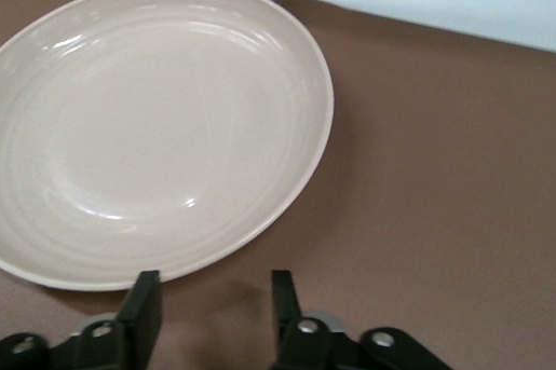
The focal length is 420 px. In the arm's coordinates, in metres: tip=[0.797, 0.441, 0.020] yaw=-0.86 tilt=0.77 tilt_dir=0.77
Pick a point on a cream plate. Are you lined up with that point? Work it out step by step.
Cream plate: at (303, 63)
Going straight down, the gripper lands at: (219, 304)
Offset right in the picture: about 0.046 m
Offset up in the picture: about 0.115 m
Picture right, in the arm's axes = (cos(yaw), sin(yaw)) = (cos(-0.86), sin(-0.86)) = (0.652, -0.758)
Picture up, in the arm's axes = (-sin(yaw), cos(yaw)) = (0.758, 0.652)
Move = offset right * picture right + offset up * picture up = 0.046 * (0.652, -0.758) + 0.115 * (0.758, 0.652) = (0.117, 0.040) m
New position = tip + move = (0.797, 0.441) + (0.117, 0.040) = (0.914, 0.481) m
Length of the move = sqrt(0.117^2 + 0.040^2) = 0.124 m
Lined up (within 0.02 m)? 0.124 >= 0.02, so no
